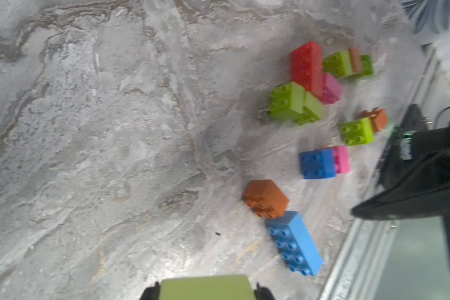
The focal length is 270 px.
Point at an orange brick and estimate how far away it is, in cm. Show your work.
Pixel: (265, 199)
Edges: (249, 182), (281, 215)
Size in the image = √((281 − 249)² + (215 − 182)²) = 46 px
Real size ≈ 4.4 cm
Depth = focal length × real size / size in the image = 270 × 4.4 / 46 = 25.8 cm
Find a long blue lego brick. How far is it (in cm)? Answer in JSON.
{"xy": [289, 232], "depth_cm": 26.5}
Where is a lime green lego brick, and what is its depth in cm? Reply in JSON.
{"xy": [357, 129], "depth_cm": 35.0}
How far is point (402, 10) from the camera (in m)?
0.518
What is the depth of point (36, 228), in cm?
18.0
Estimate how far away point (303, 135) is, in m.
0.332
